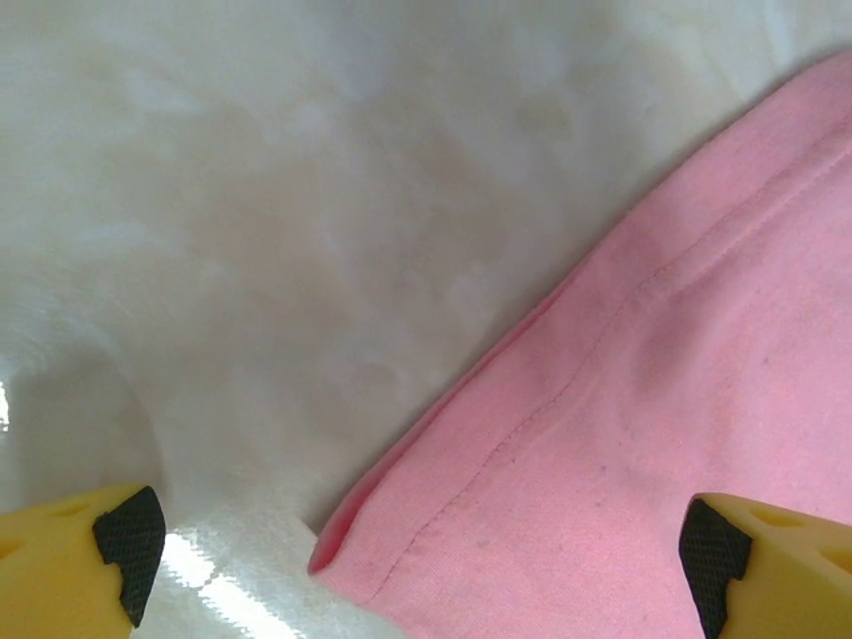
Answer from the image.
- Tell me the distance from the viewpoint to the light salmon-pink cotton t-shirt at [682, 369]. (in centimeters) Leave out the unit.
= 14
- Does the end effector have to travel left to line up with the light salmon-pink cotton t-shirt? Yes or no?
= No
